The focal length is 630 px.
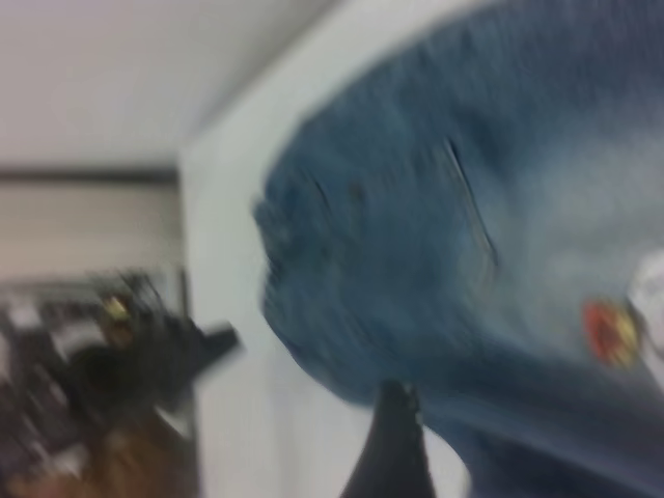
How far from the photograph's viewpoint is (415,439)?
0.326 feet

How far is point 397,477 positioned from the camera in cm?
8.8

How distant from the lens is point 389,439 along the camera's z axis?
99 millimetres

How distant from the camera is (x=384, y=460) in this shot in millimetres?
93
